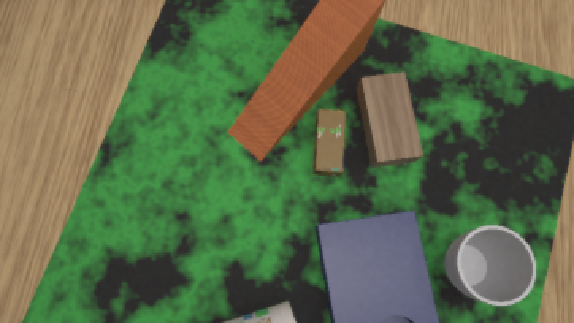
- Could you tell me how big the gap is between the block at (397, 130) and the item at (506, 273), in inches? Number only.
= 2.9
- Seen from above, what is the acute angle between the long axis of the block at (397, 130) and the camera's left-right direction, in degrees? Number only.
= 82
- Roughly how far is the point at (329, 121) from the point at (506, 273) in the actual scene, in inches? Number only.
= 7.6
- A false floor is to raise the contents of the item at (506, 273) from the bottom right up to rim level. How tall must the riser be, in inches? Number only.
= 2.1
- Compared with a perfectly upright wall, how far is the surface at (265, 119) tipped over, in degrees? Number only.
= 57
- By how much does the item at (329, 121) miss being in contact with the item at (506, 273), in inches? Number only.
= 4.2
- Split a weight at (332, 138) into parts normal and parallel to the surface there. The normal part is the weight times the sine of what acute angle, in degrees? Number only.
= 90
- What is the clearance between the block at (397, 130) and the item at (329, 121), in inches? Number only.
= 0.7
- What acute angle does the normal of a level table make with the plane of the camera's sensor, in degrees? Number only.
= 77
